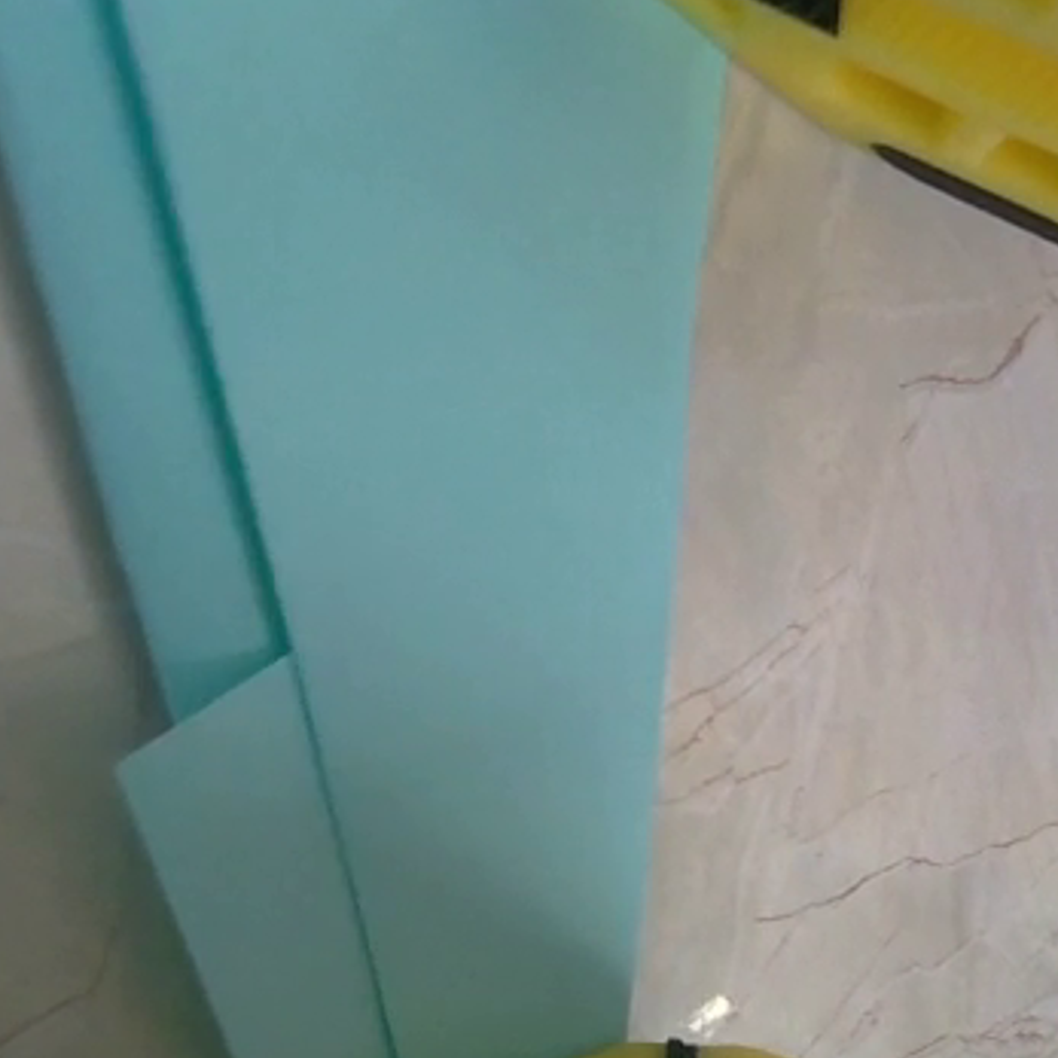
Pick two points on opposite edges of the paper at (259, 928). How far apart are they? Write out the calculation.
Physical size ≈ 1.0 cm
Edge pixels: (189, 946), (352, 905)
Apparent size = √((352 − 189)² + (946 − 905)²) = 168 px
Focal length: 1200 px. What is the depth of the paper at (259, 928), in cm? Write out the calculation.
Distance from the camera = focal length × physical size ÷ apparent size = 1200 × 1.0 ÷ 168 = 7.1 cm
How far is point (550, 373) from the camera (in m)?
0.08
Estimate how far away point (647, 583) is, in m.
0.09
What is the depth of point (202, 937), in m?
0.07
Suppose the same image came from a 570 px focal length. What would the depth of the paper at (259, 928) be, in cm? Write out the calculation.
Distance from the camera = focal length × physical size ÷ apparent size = 570 × 1.0 ÷ 168 = 3.4 cm
